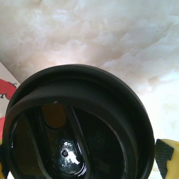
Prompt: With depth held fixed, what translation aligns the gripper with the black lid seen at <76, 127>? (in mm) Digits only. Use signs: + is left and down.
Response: [4, -22]

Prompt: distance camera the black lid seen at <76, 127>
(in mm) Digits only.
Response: 77

